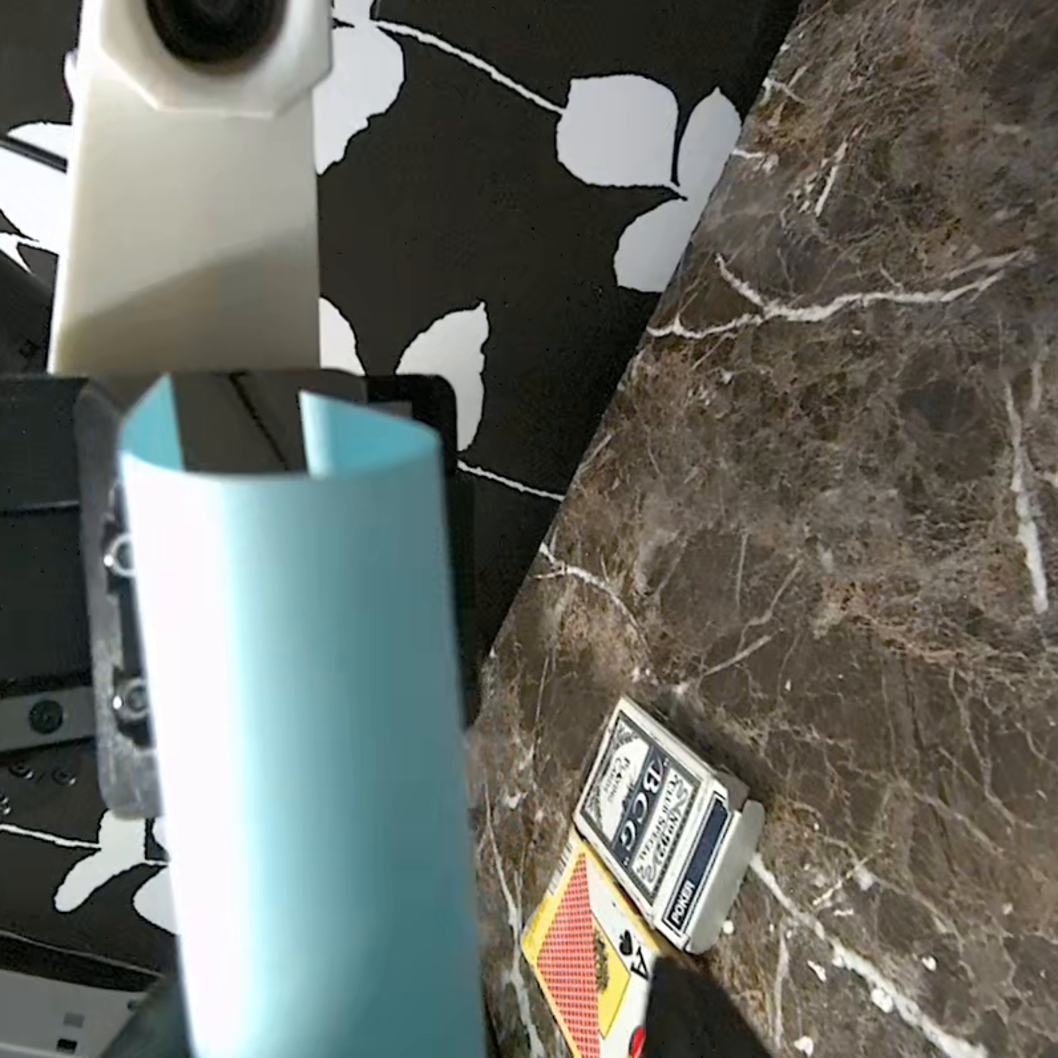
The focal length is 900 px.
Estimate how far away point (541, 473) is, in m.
0.700
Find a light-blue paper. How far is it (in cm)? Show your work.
Location: (375, 1028)
Edge pixels: (160, 839), (465, 812)
Apparent size = √((465 - 160)² + (839 - 812)²) = 306 px
Real size ≈ 2.4 cm
Distance from the camera = focal length × real size / apparent size = 900 × 2.4 / 306 = 7.1 cm
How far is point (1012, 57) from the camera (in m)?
0.381
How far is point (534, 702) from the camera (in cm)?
58.6
